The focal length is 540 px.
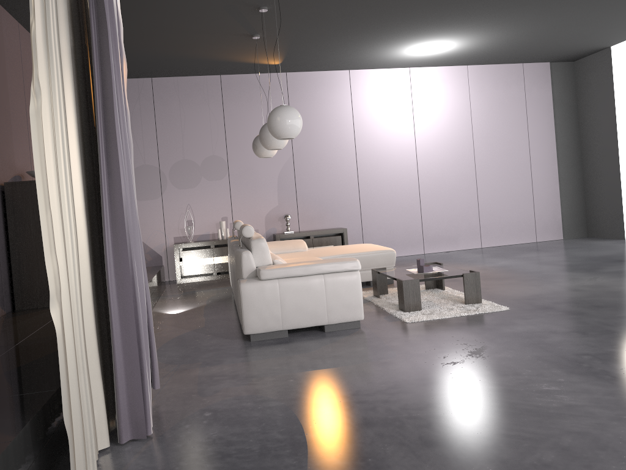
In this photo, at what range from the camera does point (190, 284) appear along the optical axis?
7409 millimetres

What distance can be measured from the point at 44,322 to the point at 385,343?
242cm

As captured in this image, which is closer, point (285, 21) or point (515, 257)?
point (285, 21)

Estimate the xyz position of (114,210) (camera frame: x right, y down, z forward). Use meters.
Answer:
(-0.87, 0.01, 2.38)

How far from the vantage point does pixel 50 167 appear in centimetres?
200

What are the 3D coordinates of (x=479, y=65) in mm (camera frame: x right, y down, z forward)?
(2738, -2339, 8901)

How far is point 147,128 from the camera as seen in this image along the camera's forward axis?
794cm

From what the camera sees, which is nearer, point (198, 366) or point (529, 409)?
point (529, 409)

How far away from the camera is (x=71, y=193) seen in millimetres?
2138

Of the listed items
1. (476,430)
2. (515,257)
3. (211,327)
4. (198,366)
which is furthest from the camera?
(515,257)

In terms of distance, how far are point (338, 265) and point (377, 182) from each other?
15.1 ft

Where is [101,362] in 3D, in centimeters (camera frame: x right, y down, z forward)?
(-97, 71, 248)

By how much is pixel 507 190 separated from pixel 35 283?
7174 mm

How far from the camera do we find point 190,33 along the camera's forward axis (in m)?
6.10

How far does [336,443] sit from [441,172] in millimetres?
6997

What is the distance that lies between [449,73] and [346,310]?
587cm

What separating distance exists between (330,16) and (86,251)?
440 cm

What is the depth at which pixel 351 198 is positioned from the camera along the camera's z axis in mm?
8500

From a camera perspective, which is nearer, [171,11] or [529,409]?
[529,409]

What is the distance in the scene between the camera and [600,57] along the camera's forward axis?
862 centimetres

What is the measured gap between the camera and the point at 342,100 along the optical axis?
8476 mm

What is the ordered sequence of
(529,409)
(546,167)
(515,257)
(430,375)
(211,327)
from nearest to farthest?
(529,409)
(430,375)
(211,327)
(515,257)
(546,167)

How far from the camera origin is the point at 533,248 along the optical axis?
8.33m
